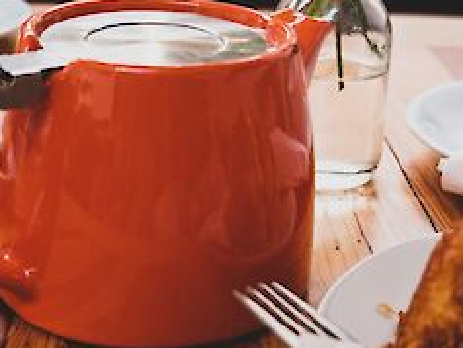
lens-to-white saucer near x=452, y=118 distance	30.6 inches
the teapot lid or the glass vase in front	The teapot lid
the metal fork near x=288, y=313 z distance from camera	21.5 inches
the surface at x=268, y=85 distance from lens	22.3 inches
